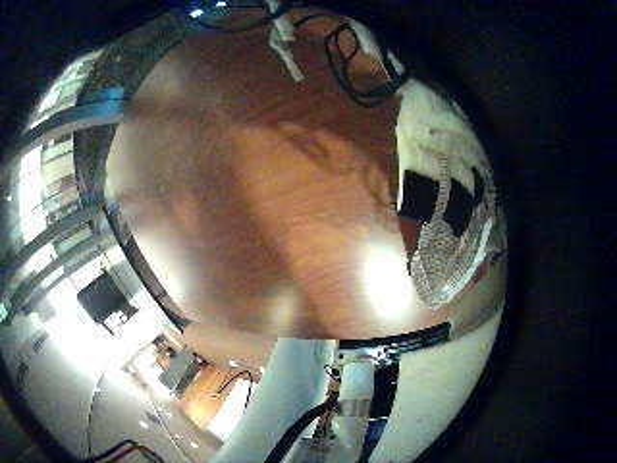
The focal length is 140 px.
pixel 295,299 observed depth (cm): 21.1
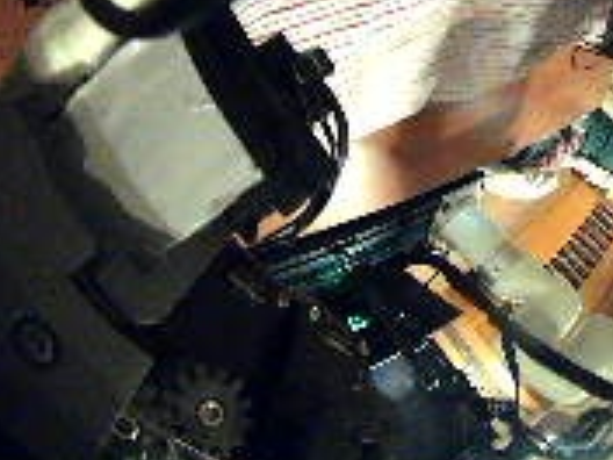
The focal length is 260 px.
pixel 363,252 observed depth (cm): 48.3
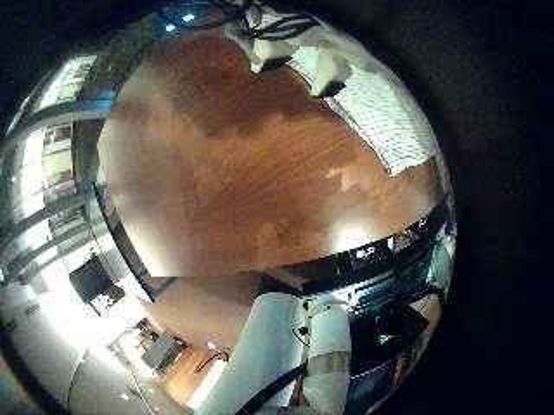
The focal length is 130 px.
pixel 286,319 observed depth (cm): 78.1
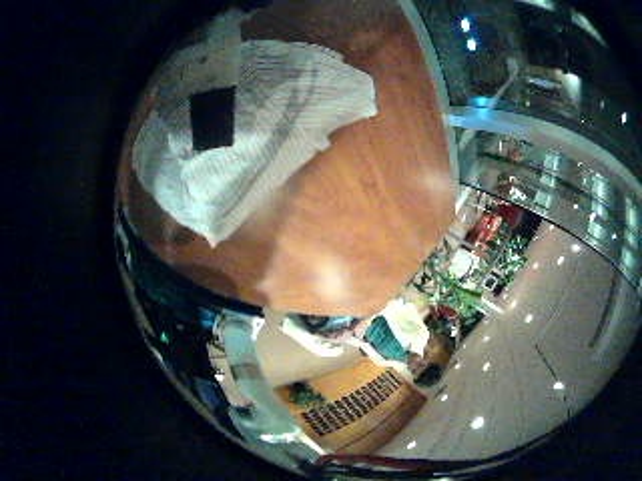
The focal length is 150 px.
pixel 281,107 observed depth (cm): 11.9
